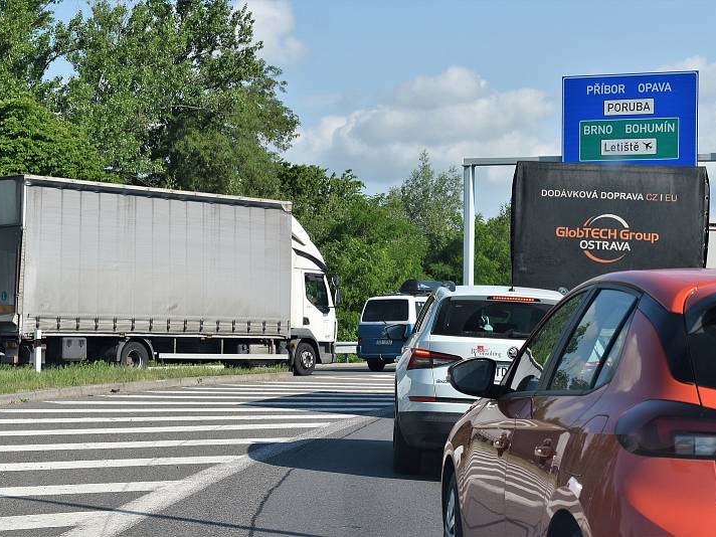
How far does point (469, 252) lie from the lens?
2288 cm

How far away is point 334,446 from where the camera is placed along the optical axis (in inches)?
502

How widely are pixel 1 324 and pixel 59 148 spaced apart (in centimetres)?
1449

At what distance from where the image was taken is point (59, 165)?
122ft

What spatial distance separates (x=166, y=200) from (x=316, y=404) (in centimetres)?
933

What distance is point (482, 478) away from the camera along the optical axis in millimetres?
4810

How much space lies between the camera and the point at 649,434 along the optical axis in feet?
10.0

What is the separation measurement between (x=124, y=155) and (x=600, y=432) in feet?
139

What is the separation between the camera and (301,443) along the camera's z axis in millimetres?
12900

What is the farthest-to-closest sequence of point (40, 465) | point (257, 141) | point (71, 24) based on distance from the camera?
point (257, 141) → point (71, 24) → point (40, 465)

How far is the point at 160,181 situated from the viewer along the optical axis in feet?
173

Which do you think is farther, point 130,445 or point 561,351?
point 130,445

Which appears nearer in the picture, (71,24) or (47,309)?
(47,309)

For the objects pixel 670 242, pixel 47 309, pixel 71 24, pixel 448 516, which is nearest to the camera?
pixel 448 516

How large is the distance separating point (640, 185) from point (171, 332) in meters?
13.6

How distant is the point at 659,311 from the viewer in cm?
346

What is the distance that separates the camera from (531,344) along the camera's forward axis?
204 inches

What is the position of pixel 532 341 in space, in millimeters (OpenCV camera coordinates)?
(743, 311, 5141)

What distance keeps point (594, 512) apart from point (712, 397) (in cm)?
44

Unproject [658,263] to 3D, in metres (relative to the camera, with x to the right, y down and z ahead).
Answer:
(3.85, -0.06, 15.49)

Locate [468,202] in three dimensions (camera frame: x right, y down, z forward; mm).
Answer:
(2094, -1253, 22946)

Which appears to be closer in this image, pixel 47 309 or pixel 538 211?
pixel 538 211

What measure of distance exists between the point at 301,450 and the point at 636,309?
898 cm
